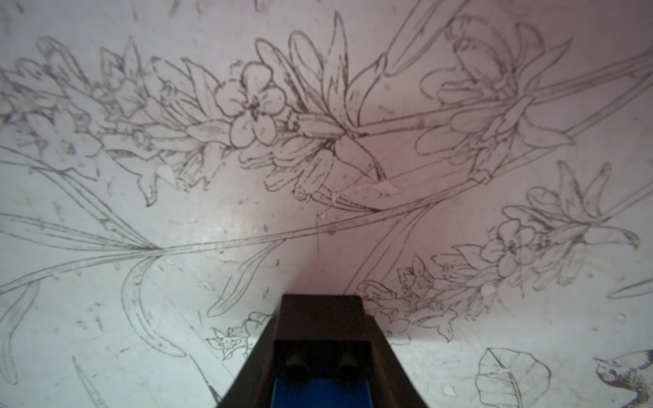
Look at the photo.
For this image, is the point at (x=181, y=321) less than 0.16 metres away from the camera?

Yes.

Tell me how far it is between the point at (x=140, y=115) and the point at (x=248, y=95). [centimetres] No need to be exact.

Approximately 3 centimetres.

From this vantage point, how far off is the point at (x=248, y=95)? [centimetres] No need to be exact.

Close to 7 centimetres.

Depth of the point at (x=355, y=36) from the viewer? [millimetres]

Estimated at 64 millimetres.

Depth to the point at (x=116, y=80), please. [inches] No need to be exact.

Roughly 3 inches.

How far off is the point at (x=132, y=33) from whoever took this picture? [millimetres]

Estimated at 64 millimetres.

